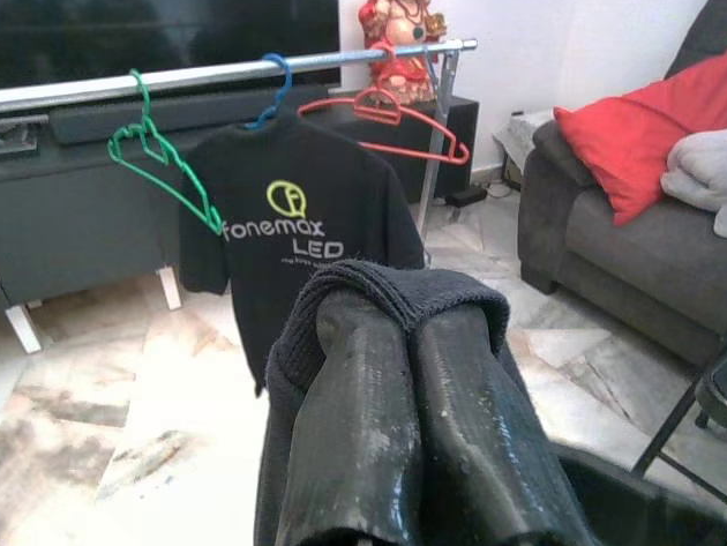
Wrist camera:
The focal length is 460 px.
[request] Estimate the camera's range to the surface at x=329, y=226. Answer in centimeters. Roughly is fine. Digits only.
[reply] 78
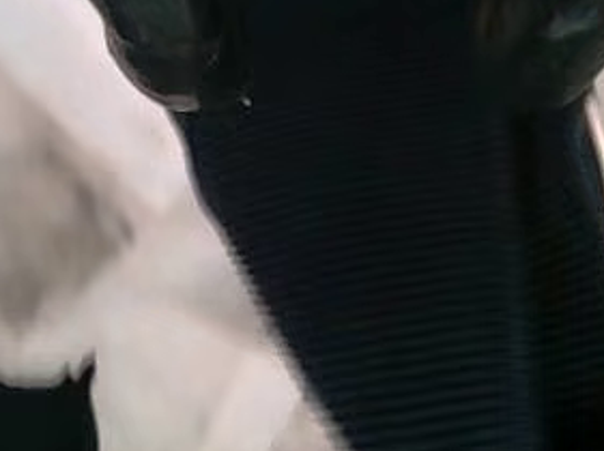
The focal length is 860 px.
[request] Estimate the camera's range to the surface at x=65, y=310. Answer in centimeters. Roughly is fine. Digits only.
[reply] 99
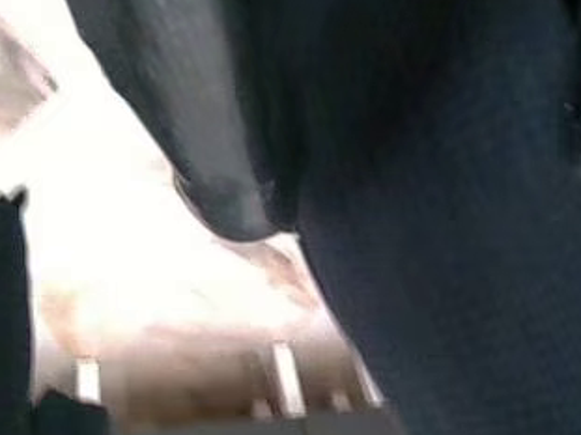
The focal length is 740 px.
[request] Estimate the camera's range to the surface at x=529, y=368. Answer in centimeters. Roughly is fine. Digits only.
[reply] 8
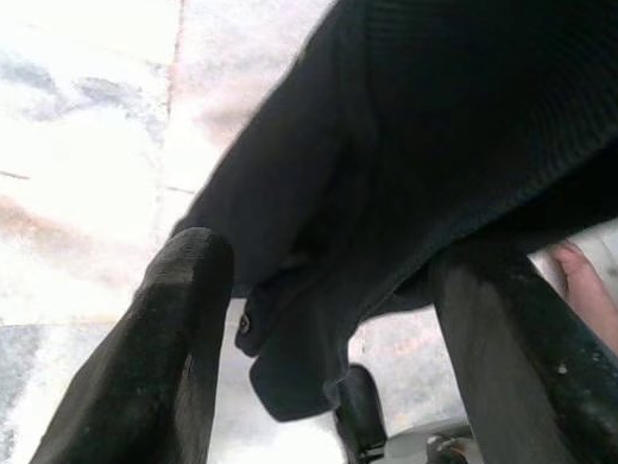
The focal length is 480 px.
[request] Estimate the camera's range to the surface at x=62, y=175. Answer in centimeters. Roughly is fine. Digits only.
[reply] 65
